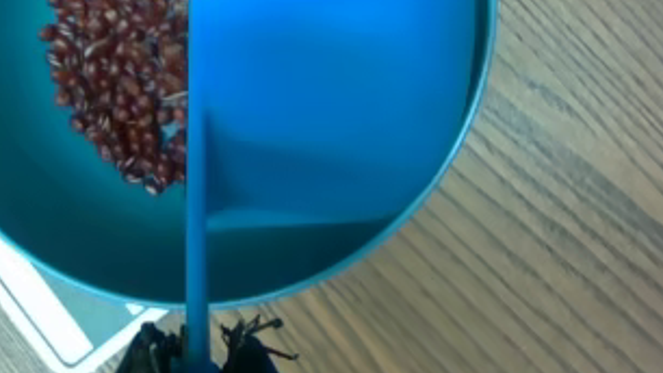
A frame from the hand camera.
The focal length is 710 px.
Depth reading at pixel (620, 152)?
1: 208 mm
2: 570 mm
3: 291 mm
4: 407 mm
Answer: 3
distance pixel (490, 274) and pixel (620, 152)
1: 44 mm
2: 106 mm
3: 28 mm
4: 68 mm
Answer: 4
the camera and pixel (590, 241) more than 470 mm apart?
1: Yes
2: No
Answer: 2
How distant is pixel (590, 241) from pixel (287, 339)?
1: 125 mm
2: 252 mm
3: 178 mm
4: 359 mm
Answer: 1
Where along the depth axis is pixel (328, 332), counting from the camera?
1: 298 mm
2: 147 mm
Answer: 1
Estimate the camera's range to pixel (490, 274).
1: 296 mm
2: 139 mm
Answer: 1
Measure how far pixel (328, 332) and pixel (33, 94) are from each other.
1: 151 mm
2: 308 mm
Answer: 1
